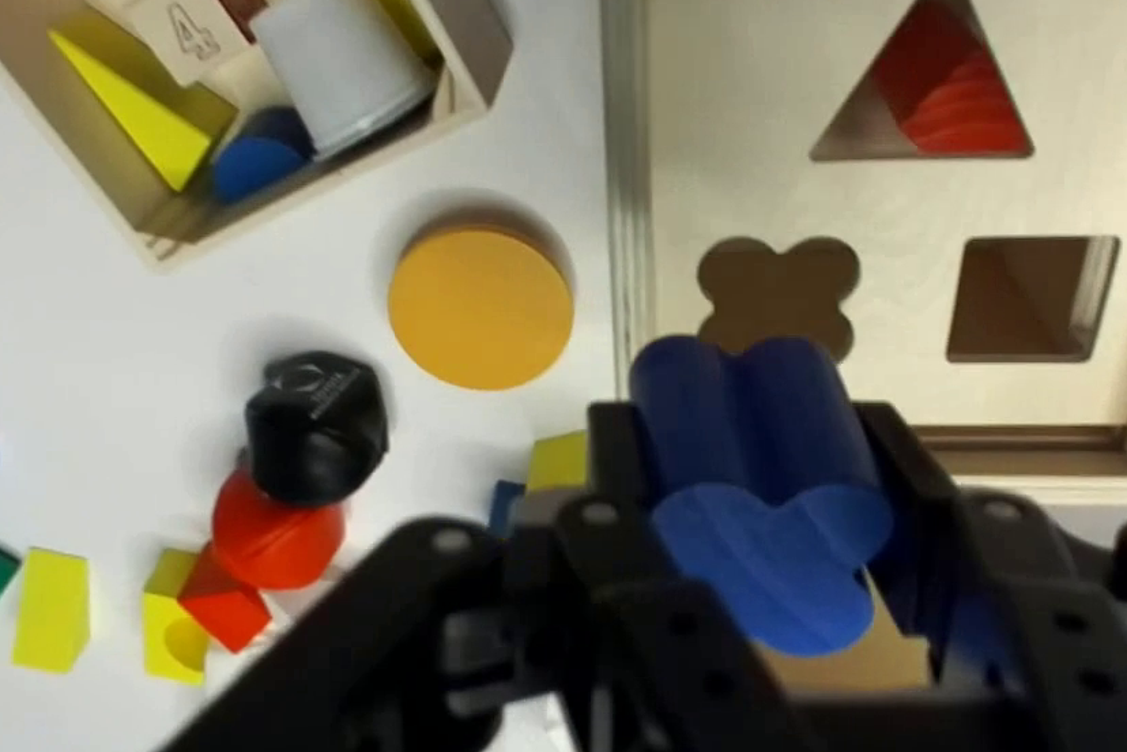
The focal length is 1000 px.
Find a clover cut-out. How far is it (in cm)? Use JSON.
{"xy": [779, 292], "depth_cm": 24.2}
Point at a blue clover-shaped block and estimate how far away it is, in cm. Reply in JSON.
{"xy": [764, 545], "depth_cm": 14.0}
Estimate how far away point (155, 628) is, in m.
0.476
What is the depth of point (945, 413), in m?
0.259
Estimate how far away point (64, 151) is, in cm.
31.2
